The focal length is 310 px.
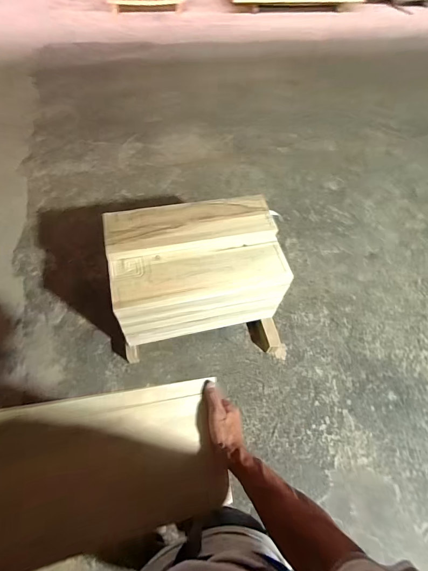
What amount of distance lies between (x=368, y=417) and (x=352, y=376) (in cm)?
18.6

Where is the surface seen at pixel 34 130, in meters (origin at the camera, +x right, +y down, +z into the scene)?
(-1.355, -1.172, 2.317)

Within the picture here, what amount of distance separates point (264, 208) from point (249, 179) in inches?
37.53

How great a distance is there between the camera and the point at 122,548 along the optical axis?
1089mm

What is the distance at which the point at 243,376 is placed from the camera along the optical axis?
144.2 cm

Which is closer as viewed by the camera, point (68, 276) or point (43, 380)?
point (43, 380)

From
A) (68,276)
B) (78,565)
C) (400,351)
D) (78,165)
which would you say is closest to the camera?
(78,565)

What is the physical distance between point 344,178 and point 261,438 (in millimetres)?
1892

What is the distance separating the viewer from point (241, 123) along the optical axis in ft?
8.636

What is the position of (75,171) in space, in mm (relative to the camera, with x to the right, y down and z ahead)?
(-993, -816, 2193)

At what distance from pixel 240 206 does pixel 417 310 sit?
3.772 ft

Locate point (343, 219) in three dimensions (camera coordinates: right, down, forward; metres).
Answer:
(0.866, -0.441, 2.048)

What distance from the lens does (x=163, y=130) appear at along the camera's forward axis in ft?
8.404

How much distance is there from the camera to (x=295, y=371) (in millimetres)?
1485

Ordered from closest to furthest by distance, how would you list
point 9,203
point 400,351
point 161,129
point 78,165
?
point 400,351
point 9,203
point 78,165
point 161,129

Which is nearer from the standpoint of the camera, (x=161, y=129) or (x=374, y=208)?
(x=374, y=208)

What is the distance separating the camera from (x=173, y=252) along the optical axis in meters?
1.228

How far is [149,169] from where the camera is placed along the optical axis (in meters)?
2.285

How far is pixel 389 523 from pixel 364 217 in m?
1.617

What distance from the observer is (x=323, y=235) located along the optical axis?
199.6 cm

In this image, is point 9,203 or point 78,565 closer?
point 78,565

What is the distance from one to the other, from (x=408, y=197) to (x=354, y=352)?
1287mm

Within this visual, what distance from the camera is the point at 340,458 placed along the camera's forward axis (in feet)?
4.182
